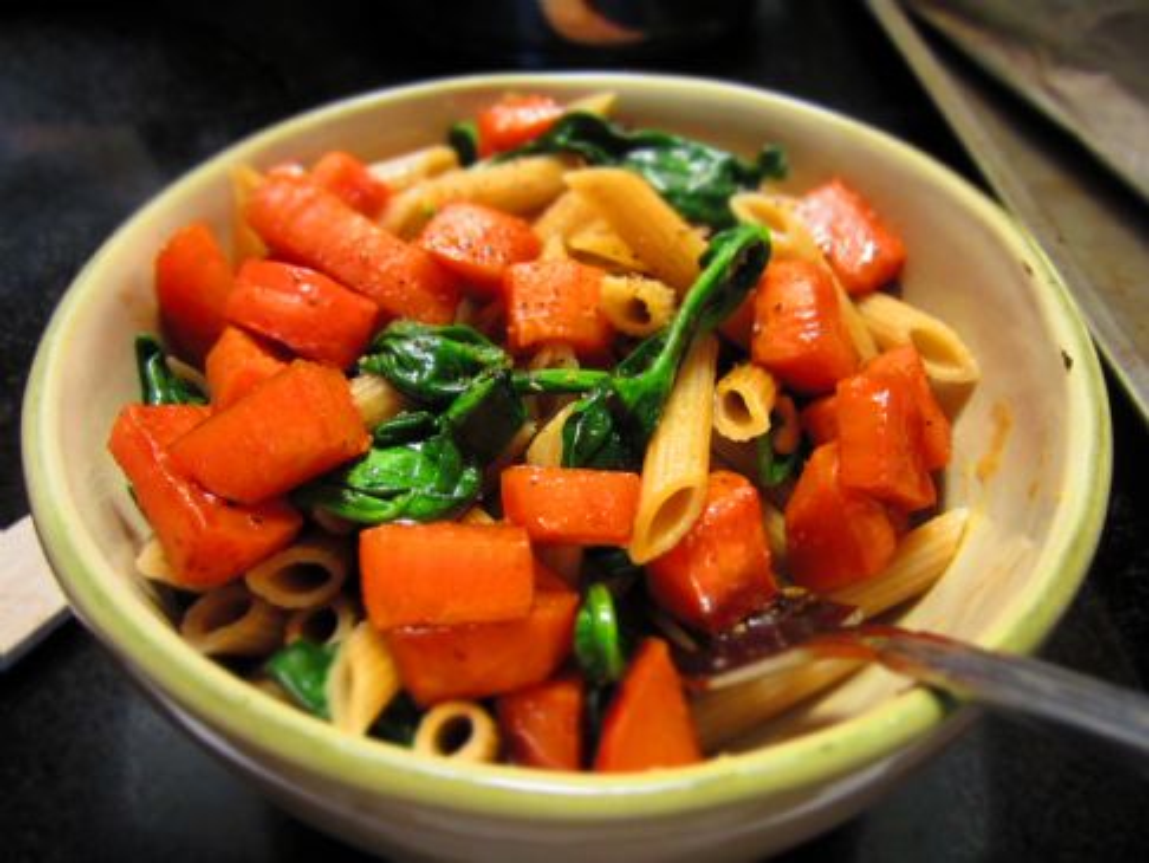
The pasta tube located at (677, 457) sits 29.7 centimeters from the camera.
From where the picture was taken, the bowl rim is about 24.3 centimeters away.
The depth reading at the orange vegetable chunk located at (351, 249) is 33.1 centimeters.
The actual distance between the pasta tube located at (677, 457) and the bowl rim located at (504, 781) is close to 7.4 centimeters.
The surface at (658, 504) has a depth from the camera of 29.0 centimeters.
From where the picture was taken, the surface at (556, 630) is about 27.8 centimeters away.
